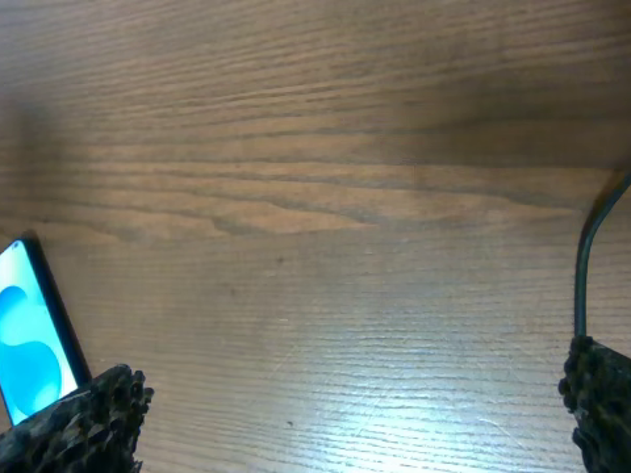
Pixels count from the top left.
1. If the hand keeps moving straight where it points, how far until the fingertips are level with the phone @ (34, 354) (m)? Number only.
0.169
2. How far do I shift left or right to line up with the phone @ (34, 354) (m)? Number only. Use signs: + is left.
+0.219
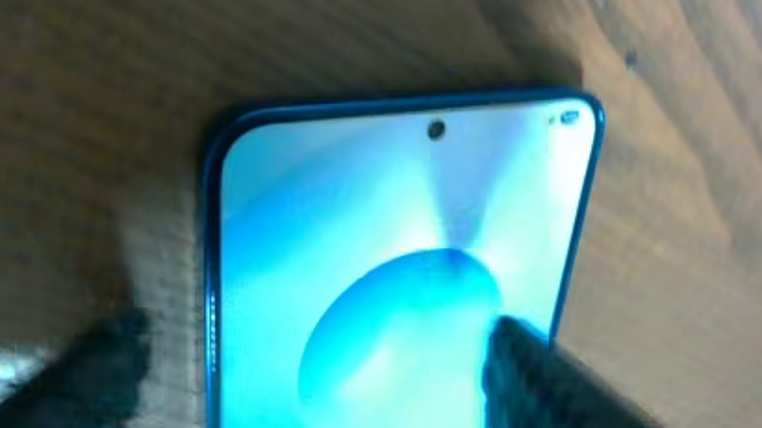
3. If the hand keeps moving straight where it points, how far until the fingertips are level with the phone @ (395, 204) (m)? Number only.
0.017
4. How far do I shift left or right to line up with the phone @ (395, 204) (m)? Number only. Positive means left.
-0.015
